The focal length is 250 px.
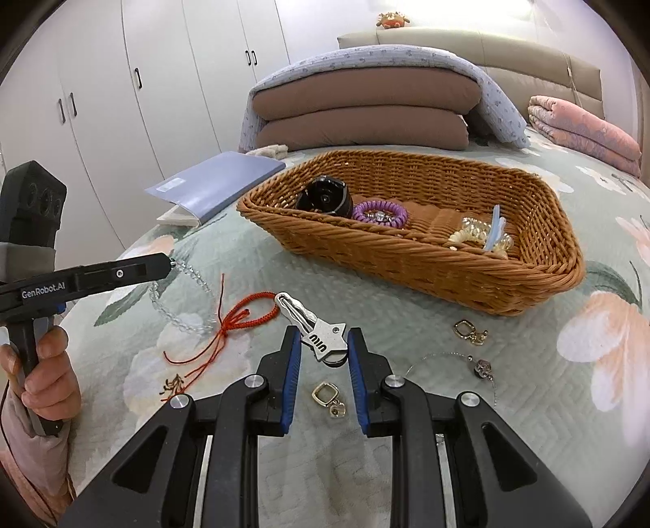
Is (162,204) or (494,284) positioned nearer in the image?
(494,284)

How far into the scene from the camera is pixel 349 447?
0.108m

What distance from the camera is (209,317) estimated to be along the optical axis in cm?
20.5

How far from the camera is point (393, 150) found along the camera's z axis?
1.707 ft

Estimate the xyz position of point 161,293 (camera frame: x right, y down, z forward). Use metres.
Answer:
(-0.191, 0.027, 0.248)

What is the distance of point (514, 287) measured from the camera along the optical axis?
0.362 feet

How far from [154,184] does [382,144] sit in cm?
105.5

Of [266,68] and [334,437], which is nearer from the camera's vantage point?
[334,437]

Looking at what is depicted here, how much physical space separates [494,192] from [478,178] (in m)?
0.023

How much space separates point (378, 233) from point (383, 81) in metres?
0.553

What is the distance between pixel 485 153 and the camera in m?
0.458

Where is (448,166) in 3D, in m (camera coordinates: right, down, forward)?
(0.142, -0.119, 0.242)

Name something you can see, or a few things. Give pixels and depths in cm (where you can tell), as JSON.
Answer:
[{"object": "blue quilt", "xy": [387, 57]}, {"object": "thin silver necklace", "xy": [481, 367]}, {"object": "purple coil hair tie", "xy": [379, 213]}, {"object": "wicker basket", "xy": [426, 259], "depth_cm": 12.8}, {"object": "red cord bracelet", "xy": [239, 315]}, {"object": "black watch", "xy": [325, 199], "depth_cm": 26.1}]

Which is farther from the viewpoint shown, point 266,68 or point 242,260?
point 266,68

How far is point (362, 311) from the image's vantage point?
0.592 feet

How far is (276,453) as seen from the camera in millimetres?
111

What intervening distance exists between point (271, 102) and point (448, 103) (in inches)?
18.92

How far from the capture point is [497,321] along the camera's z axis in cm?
14.6
